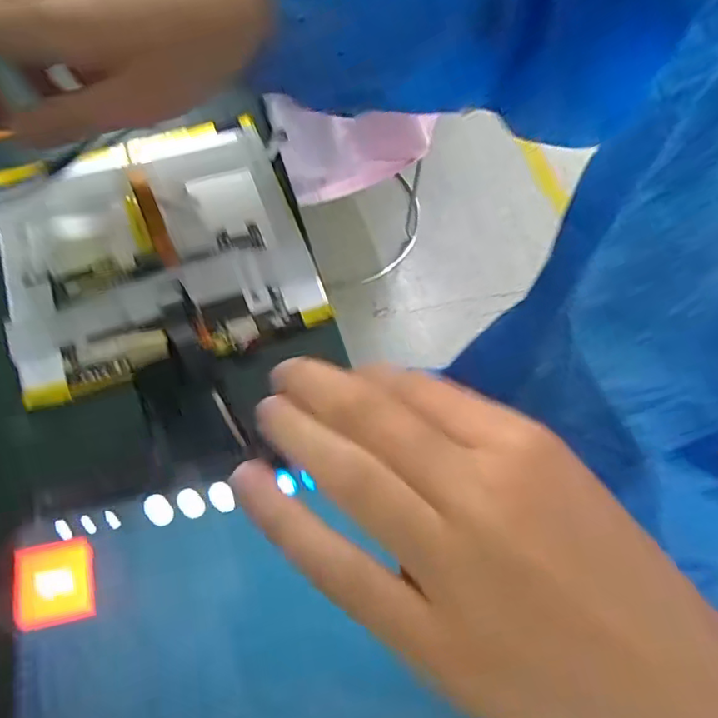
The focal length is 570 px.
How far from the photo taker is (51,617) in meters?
0.164

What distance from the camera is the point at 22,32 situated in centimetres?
19.3

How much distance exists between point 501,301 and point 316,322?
94.5 cm

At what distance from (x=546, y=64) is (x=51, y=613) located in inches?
13.94

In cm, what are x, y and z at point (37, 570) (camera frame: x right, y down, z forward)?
(-9.7, 6.4, 16.8)

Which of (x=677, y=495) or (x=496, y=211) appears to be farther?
(x=496, y=211)

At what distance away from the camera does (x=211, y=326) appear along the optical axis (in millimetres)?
235

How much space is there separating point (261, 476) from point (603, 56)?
12.44 inches

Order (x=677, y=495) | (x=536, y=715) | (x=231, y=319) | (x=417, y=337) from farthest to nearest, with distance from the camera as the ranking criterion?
1. (x=417, y=337)
2. (x=231, y=319)
3. (x=677, y=495)
4. (x=536, y=715)

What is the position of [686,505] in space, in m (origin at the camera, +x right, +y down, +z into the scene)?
(0.108, 0.048, 0.189)

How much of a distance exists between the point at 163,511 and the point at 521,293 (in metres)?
1.048

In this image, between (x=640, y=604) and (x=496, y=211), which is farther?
(x=496, y=211)

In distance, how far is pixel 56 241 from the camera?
0.251 meters

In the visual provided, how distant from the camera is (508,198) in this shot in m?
1.170

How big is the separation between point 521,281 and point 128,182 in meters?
0.989

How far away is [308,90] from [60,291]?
14.1cm

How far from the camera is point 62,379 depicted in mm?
223

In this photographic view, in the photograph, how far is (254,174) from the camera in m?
0.274

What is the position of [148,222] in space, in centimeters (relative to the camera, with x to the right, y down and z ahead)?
(-9.7, -6.3, 26.0)

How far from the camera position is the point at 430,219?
117.1cm

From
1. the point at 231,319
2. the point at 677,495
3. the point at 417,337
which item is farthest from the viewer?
the point at 417,337

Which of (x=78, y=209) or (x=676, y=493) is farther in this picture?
(x=78, y=209)

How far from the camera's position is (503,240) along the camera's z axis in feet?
3.873
